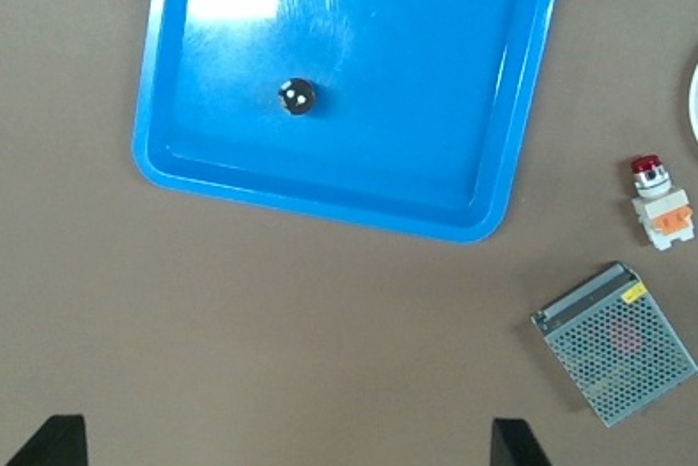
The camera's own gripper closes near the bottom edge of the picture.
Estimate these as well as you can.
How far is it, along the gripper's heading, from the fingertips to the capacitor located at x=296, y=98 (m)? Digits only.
0.416

